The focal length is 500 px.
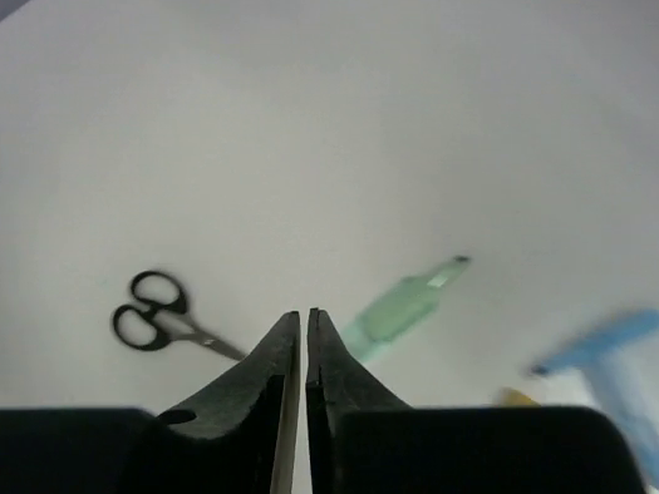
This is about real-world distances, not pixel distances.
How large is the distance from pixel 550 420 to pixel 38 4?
63.9 cm

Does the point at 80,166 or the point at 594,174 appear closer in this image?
the point at 594,174

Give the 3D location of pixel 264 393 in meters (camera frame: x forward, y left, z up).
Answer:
(0.087, 0.012, -0.026)

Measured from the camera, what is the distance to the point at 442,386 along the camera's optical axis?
30.3 cm

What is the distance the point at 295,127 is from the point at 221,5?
161 mm

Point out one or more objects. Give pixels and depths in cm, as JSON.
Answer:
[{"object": "scissors", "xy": [157, 317], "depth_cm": 35.8}]

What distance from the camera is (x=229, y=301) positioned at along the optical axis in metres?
0.35

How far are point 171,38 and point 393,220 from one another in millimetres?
279

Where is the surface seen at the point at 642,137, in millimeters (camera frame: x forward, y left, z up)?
(333, -209, 73)

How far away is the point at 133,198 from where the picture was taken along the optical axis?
1.315ft

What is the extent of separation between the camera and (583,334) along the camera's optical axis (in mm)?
297

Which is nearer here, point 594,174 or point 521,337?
point 521,337

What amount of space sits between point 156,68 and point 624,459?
48.3cm

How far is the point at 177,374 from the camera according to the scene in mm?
341

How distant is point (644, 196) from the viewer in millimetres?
319

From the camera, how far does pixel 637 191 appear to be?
1.054 ft

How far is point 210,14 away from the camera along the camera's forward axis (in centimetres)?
45.6

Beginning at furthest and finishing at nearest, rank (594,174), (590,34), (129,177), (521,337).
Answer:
(129,177) > (590,34) > (594,174) > (521,337)
